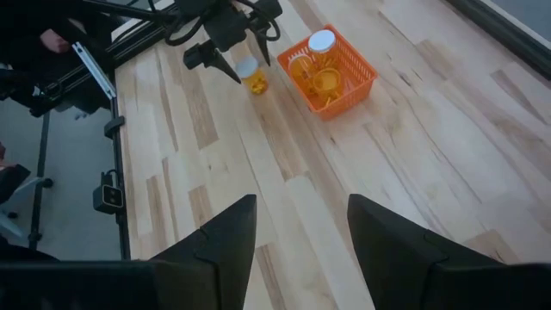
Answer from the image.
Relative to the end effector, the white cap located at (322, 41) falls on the right.
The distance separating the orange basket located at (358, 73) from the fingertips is 16 inches.
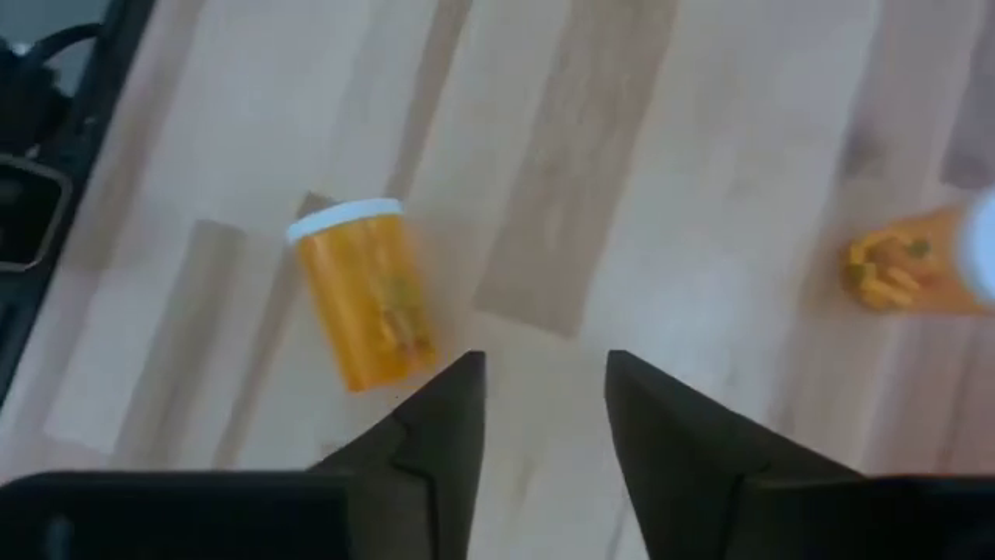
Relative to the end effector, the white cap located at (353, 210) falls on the left.
